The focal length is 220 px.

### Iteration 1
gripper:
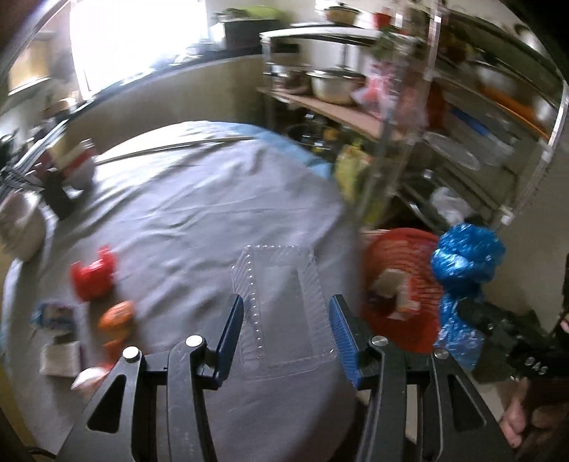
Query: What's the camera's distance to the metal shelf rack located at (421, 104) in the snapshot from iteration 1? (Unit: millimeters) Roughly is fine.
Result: 373 mm from the camera.

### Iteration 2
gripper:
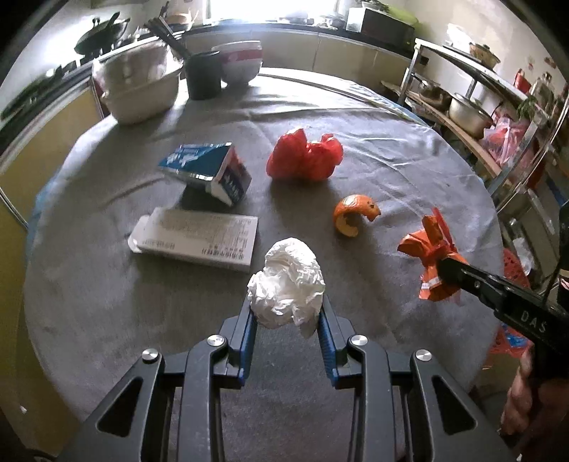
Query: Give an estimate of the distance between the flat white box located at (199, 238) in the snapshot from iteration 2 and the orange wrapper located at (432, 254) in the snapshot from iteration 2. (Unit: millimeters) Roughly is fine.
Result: Close to 195 mm.
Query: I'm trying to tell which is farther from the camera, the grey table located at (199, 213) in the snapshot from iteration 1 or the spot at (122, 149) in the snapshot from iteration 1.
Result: Probably the spot at (122, 149) in the snapshot from iteration 1.

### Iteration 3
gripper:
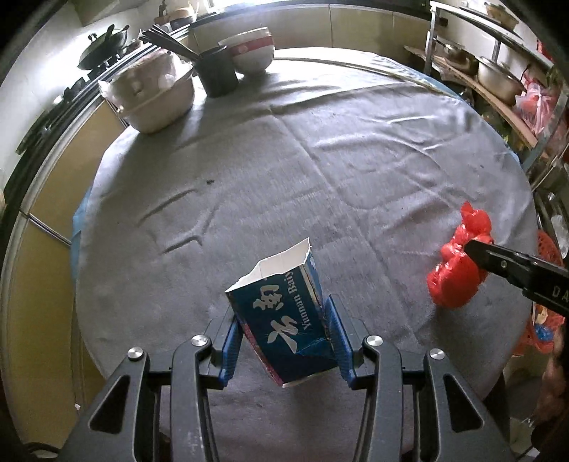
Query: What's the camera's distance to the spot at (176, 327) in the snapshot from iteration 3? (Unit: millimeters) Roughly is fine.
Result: The depth is 187 mm.
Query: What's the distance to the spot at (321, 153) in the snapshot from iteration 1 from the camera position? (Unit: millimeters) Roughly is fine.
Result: It's 817 mm away.
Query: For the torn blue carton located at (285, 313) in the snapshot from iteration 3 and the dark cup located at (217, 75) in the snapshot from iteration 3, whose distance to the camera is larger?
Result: The dark cup is deeper.
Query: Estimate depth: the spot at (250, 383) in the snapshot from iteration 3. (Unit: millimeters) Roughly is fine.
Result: Approximately 158 mm.
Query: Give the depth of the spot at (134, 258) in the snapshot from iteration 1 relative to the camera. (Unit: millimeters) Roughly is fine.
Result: I'd say 257 mm.
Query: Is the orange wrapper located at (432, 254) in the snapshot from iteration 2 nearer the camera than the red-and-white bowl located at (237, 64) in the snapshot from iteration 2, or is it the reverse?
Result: The orange wrapper is nearer.
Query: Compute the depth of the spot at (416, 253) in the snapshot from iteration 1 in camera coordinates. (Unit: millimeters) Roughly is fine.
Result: The camera is 375 mm from the spot at (416, 253) in the snapshot from iteration 1.
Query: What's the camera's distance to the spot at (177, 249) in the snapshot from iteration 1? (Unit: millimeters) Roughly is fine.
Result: I'd say 266 mm.
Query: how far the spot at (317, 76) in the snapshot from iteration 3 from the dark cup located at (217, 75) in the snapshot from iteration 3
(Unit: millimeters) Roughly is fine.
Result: Roughly 203 mm.
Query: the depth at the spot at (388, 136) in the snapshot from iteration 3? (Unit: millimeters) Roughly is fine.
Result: Approximately 251 mm.
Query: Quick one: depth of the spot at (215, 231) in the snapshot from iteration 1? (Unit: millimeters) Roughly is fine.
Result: About 284 mm from the camera.
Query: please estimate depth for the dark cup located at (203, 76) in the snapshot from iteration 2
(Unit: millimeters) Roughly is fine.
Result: Depth: 325 mm.
